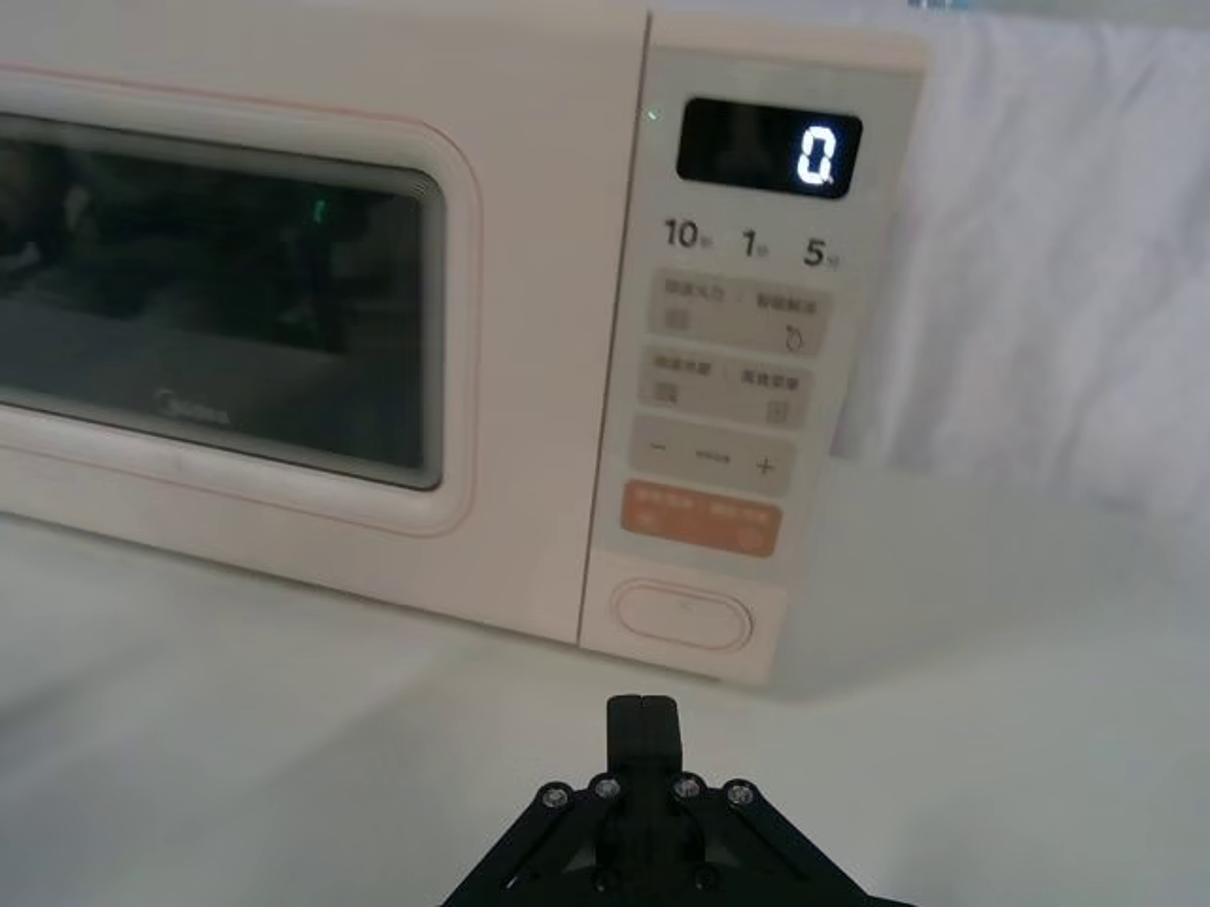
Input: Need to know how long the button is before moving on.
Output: Best guess, 57 millimeters.
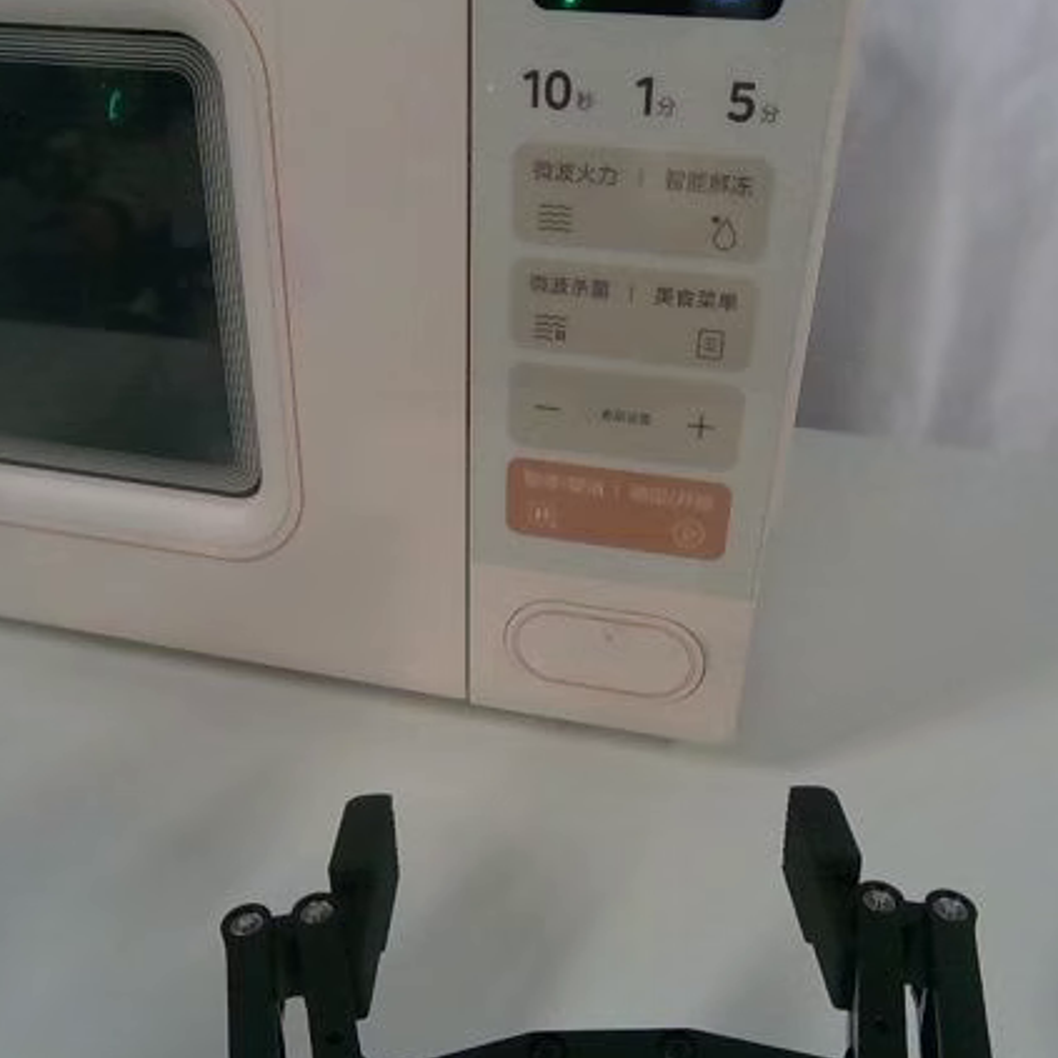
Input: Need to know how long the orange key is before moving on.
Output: Best guess, 58 millimeters.
